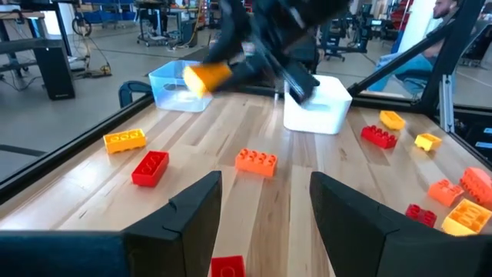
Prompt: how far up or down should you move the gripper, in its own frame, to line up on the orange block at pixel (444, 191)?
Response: Move 139 mm down.

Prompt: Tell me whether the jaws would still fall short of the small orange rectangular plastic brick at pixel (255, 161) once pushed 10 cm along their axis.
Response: Yep.

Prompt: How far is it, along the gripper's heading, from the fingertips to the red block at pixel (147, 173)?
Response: Estimated 220 mm.

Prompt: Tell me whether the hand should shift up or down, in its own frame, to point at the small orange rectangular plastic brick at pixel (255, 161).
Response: It's down in the gripper's frame.

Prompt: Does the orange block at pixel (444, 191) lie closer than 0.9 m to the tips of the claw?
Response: Yep.

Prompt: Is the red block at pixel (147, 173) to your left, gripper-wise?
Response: Yep.

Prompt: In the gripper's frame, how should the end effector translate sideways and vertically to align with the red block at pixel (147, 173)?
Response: It's 154 mm left and 109 mm down in the gripper's frame.

